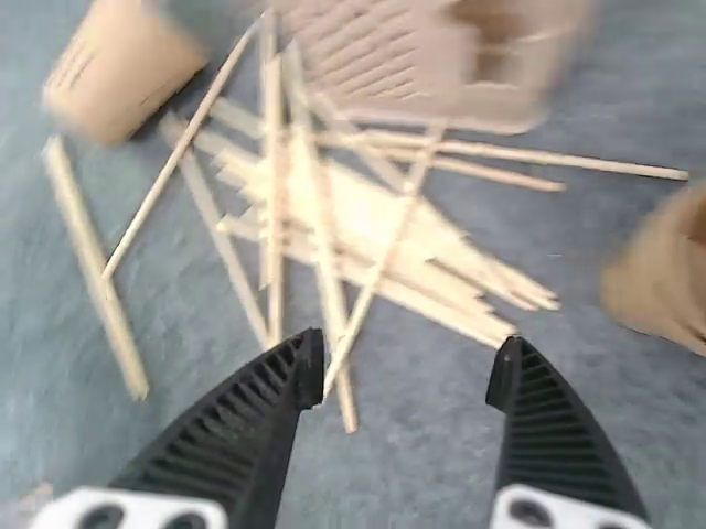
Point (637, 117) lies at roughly 306 mm from the camera.
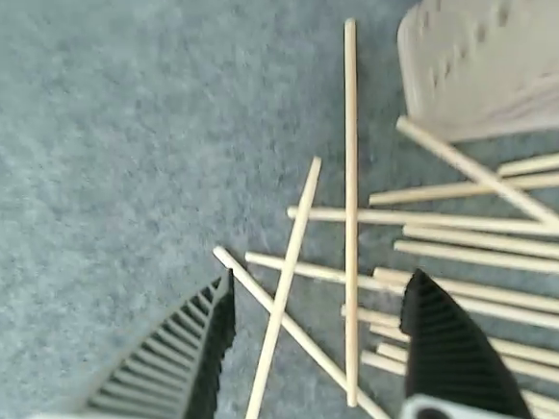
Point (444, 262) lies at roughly 219 mm from the camera.
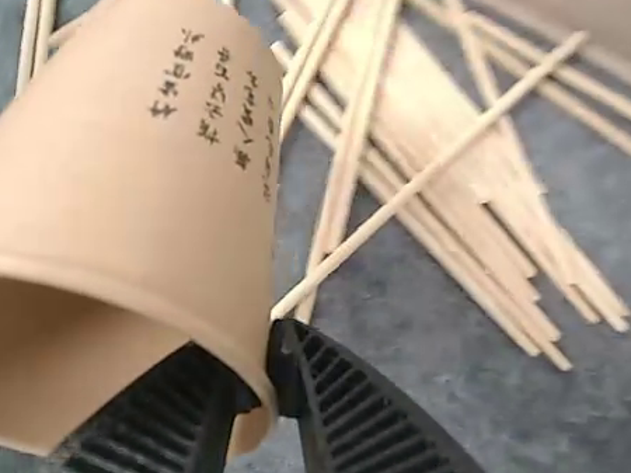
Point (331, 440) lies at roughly 97 mm from the camera.
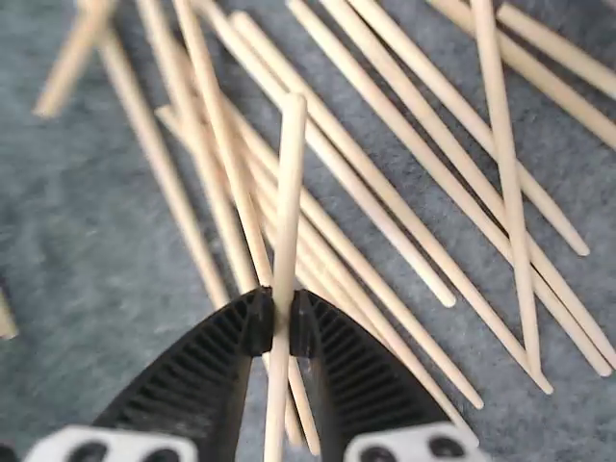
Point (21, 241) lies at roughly 168 mm from the camera.
